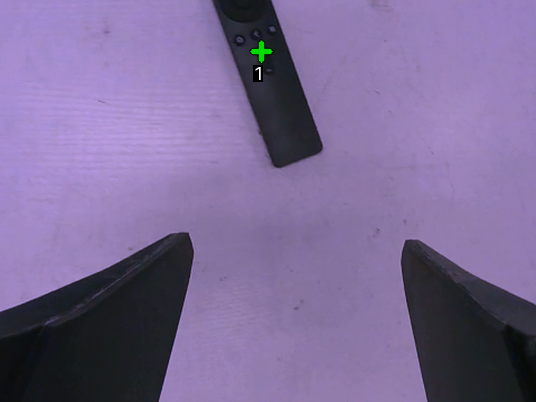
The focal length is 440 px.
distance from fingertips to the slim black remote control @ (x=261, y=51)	19.2 cm
